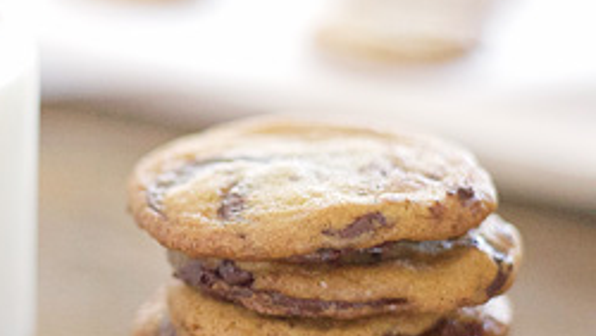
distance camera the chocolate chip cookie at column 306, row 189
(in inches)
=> Approx. 19.0 inches.
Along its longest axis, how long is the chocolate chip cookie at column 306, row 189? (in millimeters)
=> Approx. 70 millimeters.
